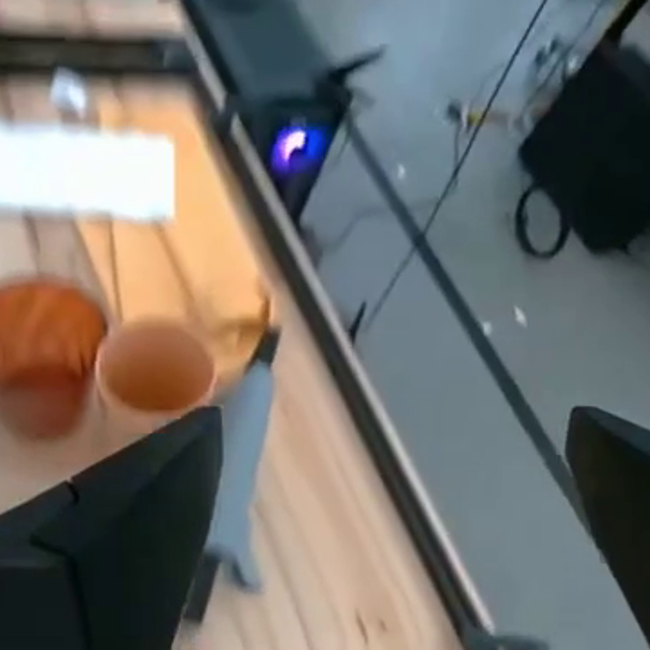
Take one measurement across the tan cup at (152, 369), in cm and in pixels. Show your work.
Physical span ≈ 7.4 cm
Edges: (102, 395), (204, 344)
Span in pixels = sqrt((204 - 102)^2 + (395 - 344)^2) = 114 px
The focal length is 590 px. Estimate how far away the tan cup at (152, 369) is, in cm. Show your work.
Depth = focal length * physical span / span in pixels = 590 * 7.4 / 114 = 38.3 cm
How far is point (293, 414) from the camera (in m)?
0.601
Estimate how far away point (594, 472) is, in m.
0.100
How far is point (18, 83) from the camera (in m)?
0.697
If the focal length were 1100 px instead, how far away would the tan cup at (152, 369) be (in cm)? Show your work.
Depth = focal length * physical span / span in pixels = 1100 * 7.4 / 114 = 71.4 cm
